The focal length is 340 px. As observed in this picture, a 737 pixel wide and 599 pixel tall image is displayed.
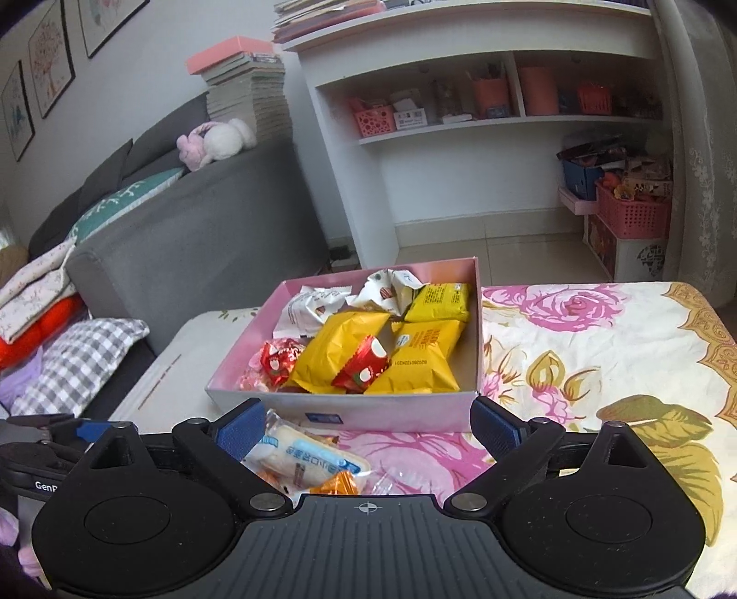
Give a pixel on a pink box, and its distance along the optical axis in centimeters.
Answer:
(387,410), 24.6 centimeters

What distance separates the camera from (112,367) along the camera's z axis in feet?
1.383

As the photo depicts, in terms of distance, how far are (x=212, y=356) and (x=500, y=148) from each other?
1043 mm

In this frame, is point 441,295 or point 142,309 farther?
point 142,309

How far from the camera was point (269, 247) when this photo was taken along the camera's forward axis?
907 mm

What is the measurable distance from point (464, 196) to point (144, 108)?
4.458ft

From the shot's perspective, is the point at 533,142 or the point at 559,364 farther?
the point at 533,142

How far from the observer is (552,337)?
29.7 centimetres

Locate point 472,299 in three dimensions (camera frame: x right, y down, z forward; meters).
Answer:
(0.108, -0.020, 0.348)

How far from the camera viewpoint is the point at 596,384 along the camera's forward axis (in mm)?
239

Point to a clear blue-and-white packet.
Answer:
(309,461)

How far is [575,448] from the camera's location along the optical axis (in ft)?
0.252

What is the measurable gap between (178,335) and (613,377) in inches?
22.97

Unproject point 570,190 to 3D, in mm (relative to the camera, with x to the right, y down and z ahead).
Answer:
(665, -423, 940)

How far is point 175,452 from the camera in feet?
0.254

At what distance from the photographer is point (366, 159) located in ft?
3.163

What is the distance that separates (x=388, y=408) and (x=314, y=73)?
72.6cm

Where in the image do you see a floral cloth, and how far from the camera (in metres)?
(576,369), 0.258 metres

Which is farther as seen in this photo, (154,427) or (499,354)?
(154,427)

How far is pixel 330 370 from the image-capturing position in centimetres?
28.7
